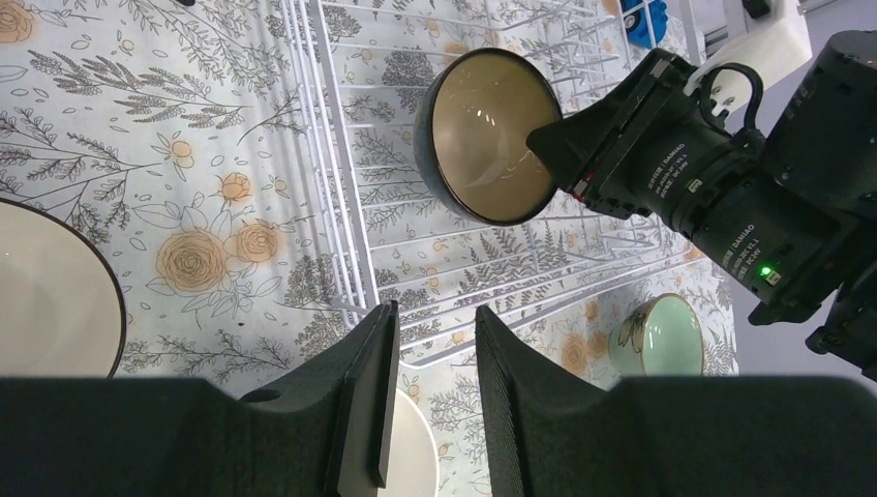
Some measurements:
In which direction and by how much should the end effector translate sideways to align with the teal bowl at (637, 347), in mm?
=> right by 195
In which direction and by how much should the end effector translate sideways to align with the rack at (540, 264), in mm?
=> right by 103
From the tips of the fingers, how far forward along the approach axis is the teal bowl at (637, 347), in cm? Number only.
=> 12.7
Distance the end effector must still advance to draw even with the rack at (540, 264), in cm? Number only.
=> 19.9
